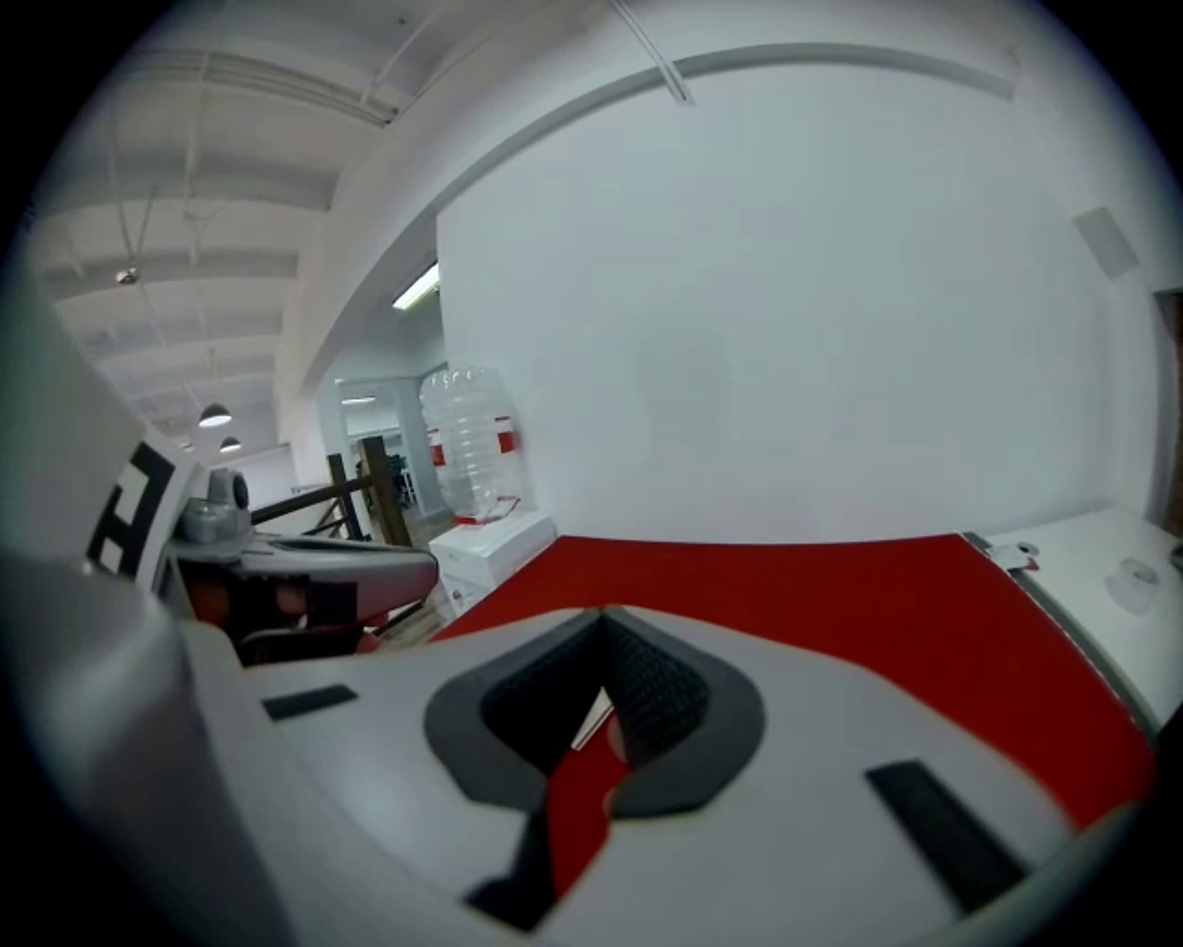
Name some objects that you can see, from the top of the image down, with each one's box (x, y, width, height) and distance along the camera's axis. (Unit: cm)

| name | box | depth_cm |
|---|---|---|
| clear plastic water bottle | [421, 368, 100, 157] | 70.2 |
| white box | [429, 510, 127, 104] | 68.9 |

